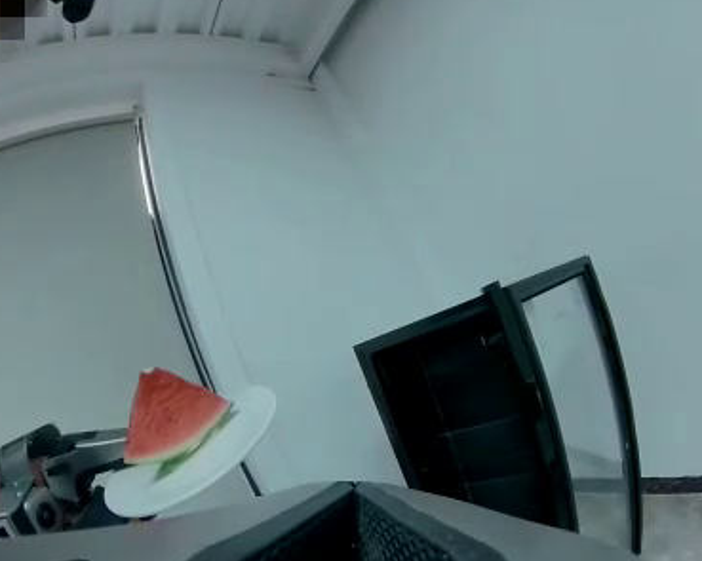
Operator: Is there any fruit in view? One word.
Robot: Yes
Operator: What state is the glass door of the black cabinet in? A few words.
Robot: Swung open
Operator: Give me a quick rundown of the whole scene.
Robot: A tilted wrist view of a pale-walled room shows a slice of watermelon on a white plate at lower left, next to what looks like a robot gripper. At right, a black fridge-like cabinet stands with its glass door open and looks empty inside. Grey and black hardware runs along the bottom edge, and a ribbed white ceiling shows at the top left.
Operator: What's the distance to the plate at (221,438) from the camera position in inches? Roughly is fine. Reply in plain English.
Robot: Approximately 7 inches.
